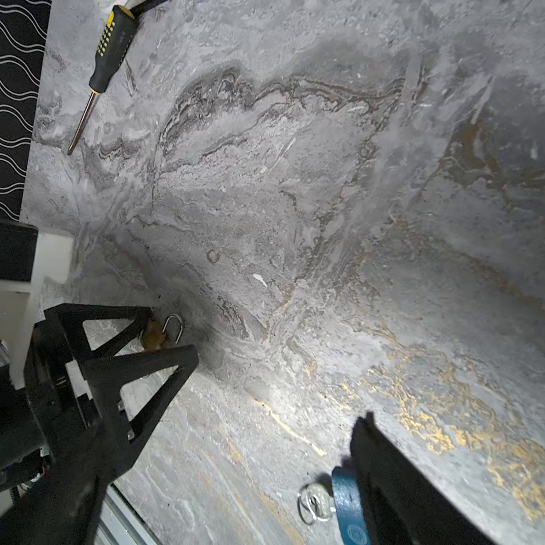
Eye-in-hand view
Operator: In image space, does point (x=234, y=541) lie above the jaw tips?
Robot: no
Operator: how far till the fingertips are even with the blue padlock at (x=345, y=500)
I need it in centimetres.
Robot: 3.3 cm
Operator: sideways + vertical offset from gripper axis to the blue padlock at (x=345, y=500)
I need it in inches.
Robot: right 2.6 in; down 3.8 in
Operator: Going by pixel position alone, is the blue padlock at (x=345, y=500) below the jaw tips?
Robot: yes
